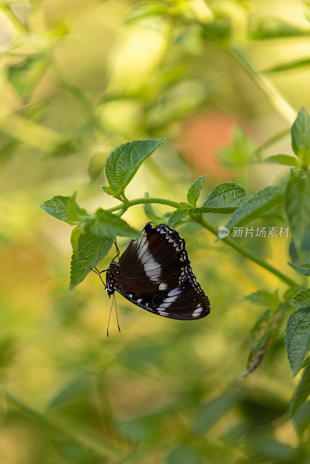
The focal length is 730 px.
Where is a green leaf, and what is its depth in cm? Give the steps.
Location: (263, 337)
Edge pixels: (244, 377), (280, 307)
Size in the image = sqrt((280 - 244)**2 + (377 - 307)**2) = 79 px
Physical size ~ 3.5 cm
Depth = focal length * physical size / size in the image = 730 * 3.5 / 79 = 32.3 cm
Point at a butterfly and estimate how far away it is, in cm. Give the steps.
Location: (158, 275)
Edge pixels: (126, 247), (204, 316)
Size in the image = sqrt((204 - 126)**2 + (316 - 247)**2) = 104 px
Physical size ~ 4.7 cm
Depth = focal length * physical size / size in the image = 730 * 4.7 / 104 = 33.0 cm
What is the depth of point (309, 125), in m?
0.290
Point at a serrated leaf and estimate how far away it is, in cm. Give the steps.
Location: (87, 254)
Edge pixels: (69, 291), (94, 220)
Size in the image = sqrt((94 - 69)**2 + (291 - 220)**2) = 75 px
Physical size ~ 3.0 cm
Depth = focal length * physical size / size in the image = 730 * 3.0 / 75 = 29.2 cm
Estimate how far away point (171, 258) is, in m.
0.318
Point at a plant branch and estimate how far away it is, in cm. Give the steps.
Location: (214, 231)
Edge pixels: (122, 203), (296, 283)
Size in the image = sqrt((296 - 122)**2 + (283 - 203)**2) = 192 px
Physical size ~ 8.0 cm
Depth = focal length * physical size / size in the image = 730 * 8.0 / 192 = 30.4 cm
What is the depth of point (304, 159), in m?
0.292
